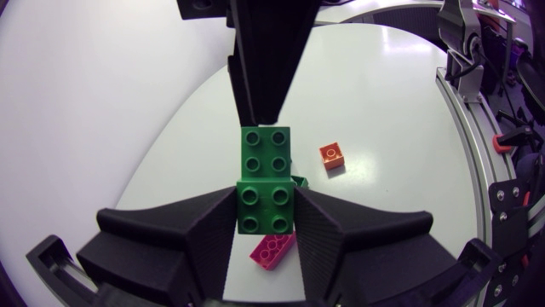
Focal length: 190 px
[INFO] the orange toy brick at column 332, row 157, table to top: 24 millimeters
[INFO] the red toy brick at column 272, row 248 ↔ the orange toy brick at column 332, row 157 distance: 154 millimeters
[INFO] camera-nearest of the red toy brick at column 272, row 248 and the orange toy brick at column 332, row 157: the red toy brick
